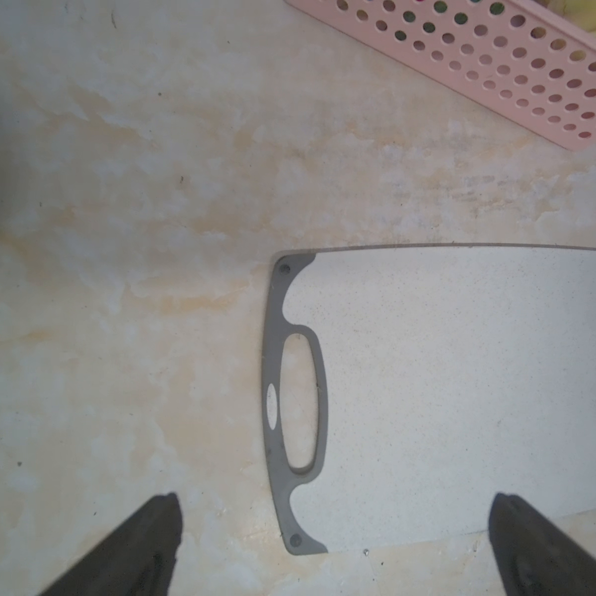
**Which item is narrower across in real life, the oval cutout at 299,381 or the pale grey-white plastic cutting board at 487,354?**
the oval cutout

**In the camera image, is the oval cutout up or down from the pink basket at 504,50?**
down

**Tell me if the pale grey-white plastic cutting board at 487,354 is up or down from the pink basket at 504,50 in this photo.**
down

